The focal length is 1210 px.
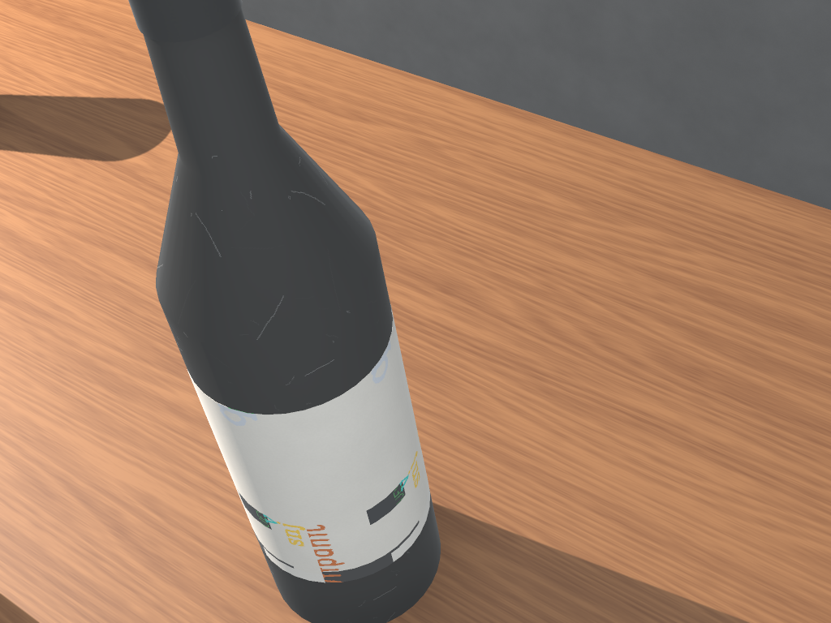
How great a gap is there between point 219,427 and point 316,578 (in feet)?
0.302

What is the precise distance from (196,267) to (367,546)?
0.498ft

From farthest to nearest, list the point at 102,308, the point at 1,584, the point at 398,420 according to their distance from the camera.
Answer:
the point at 102,308 > the point at 1,584 > the point at 398,420

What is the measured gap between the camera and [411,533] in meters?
0.491

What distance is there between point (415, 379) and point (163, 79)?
0.293m

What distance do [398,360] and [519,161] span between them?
0.301 metres

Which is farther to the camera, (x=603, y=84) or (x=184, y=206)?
(x=603, y=84)

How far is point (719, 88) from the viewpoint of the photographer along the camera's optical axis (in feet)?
3.112

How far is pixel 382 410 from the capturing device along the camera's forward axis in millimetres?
434

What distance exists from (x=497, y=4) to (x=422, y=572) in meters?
0.640

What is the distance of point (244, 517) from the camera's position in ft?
1.853

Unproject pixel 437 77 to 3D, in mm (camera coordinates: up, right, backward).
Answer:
(220, 21, -1141)

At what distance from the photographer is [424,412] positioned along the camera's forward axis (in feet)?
1.948

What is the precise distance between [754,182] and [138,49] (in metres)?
0.499

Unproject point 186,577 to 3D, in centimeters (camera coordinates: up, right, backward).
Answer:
(-12.0, -10.3, -54.7)

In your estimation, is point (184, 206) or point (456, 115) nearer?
point (184, 206)

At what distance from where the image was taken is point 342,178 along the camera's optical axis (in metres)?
0.723

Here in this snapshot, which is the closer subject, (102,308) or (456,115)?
(102,308)

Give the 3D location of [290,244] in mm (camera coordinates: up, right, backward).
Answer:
(21, -38, -374)

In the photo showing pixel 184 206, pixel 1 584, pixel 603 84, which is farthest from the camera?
pixel 603 84

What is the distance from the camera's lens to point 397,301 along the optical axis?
64.8cm

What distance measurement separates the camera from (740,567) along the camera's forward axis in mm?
514

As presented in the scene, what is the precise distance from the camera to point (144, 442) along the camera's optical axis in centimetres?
60.4
